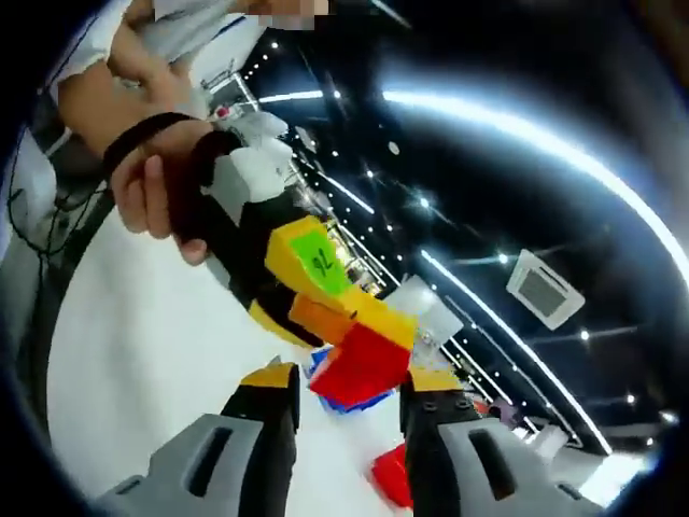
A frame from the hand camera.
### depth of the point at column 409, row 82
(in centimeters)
The point at column 409, row 82 sits about 195.8 cm away.

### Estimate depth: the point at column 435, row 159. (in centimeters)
Estimated at 262.2 cm.

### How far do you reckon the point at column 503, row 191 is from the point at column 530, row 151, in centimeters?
Roughly 64.8 cm.

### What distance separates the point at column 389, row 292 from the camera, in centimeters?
Roughly 553.5 cm from the viewpoint.

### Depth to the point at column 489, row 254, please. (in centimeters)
That's 284.0 cm.

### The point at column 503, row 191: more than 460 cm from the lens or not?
nope

